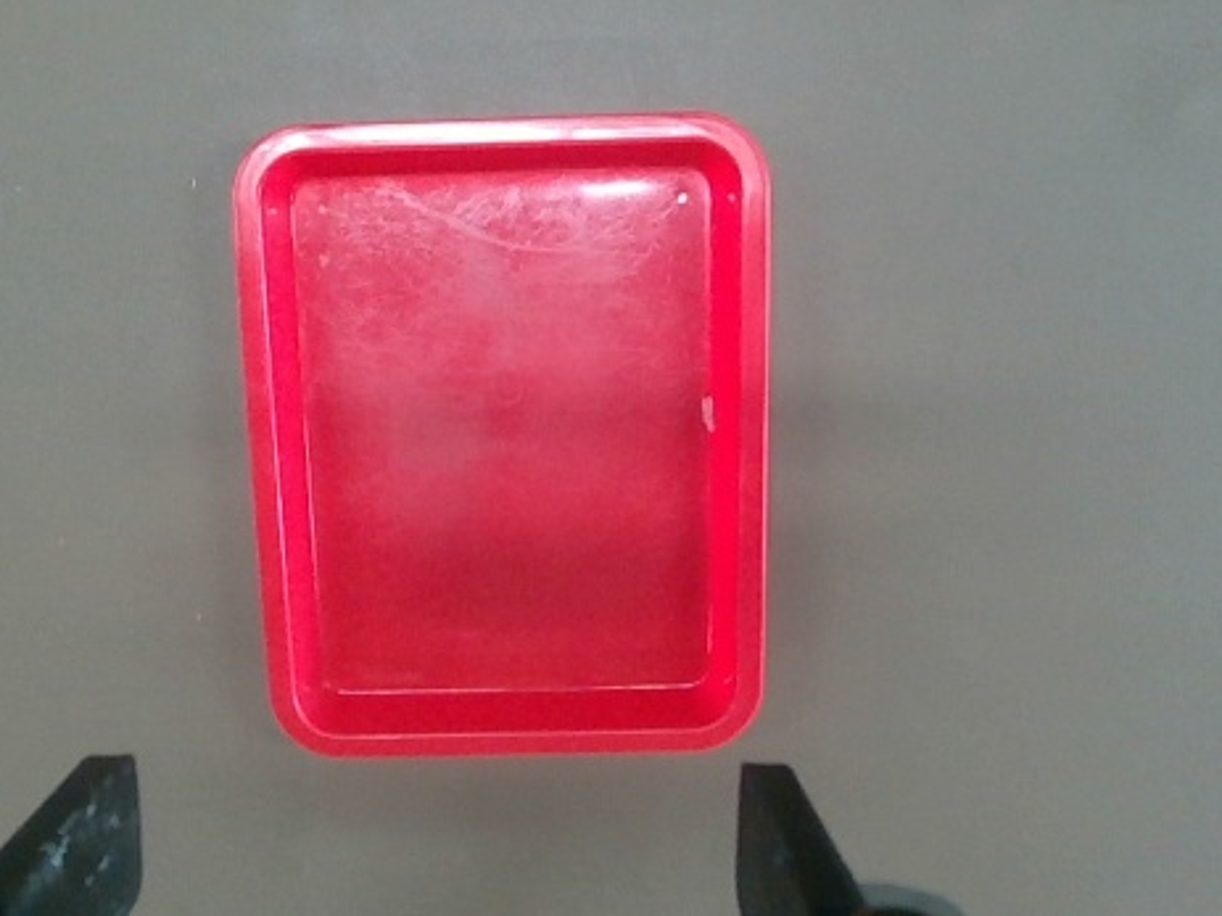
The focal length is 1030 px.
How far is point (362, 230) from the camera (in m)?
0.54
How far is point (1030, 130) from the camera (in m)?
0.52
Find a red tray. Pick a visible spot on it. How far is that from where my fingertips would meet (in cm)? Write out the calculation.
Where the fingertips would meet: pixel (448, 785), depth ≈ 16.4 cm
Red tray: pixel (505, 318), depth ≈ 54.5 cm
Forward = object depth - fingertip depth = 54.5 - 16.4 = 38.1 cm
Right of the fingertips ≈ 0.5 cm
Down from the fingertips ≈ -11.0 cm
Total distance = sqrt(forward^2 + right^2 + down^2) = sqrt(38.1^2 + 0.5^2 + (-11.0)^2) = 39.7 cm
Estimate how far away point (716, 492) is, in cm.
55.5
